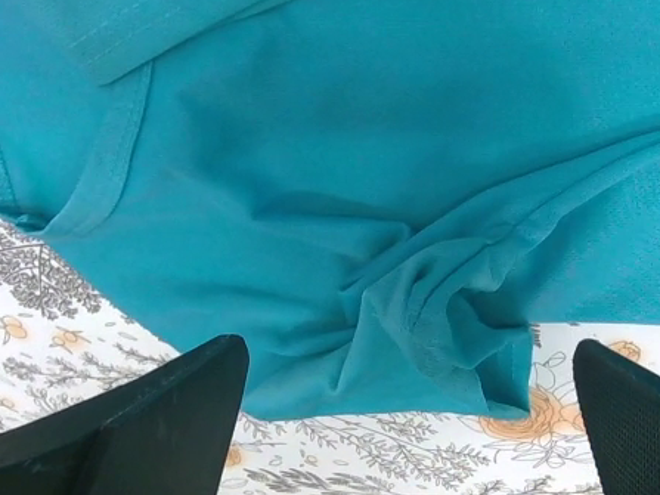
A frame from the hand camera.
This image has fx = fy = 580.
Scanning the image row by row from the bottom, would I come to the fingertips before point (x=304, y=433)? no
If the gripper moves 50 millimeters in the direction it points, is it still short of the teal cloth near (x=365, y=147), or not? yes
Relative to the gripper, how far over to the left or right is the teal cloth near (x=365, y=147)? 15 millimeters to the left
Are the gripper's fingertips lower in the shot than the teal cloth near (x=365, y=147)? yes
